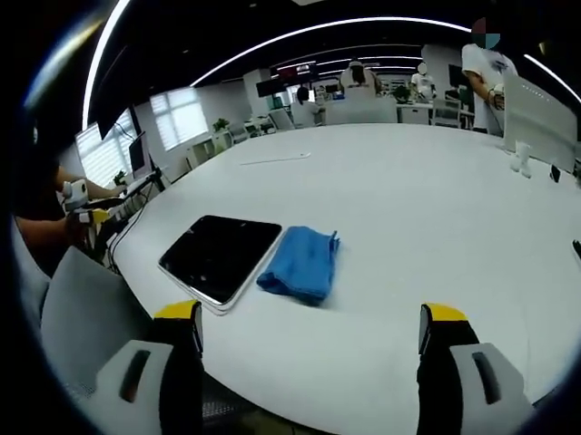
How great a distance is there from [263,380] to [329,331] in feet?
0.257

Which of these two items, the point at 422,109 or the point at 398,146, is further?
the point at 422,109

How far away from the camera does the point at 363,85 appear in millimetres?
1768

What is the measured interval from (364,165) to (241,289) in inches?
15.98

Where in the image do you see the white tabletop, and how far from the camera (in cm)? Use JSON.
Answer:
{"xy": [436, 227], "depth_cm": 22.9}

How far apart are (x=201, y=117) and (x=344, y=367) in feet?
19.664

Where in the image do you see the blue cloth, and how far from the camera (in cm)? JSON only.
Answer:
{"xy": [300, 264], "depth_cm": 20.7}

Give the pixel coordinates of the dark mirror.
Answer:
[221, 256]

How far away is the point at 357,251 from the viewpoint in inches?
9.14

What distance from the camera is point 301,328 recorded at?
0.539ft

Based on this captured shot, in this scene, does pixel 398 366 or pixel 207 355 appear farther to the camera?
pixel 207 355

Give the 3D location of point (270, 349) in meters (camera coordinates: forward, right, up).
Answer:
(0.150, -0.028, -0.123)

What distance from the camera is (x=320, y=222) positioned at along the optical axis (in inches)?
11.70

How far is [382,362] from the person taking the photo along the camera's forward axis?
0.117 meters

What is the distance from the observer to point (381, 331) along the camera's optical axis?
0.142 metres

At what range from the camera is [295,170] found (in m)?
0.515

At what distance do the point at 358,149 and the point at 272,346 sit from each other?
1.976 feet

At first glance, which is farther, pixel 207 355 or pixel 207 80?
pixel 207 80

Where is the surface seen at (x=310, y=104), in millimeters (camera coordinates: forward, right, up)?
(2223, 138, 1556)

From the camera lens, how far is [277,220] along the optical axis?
0.326m
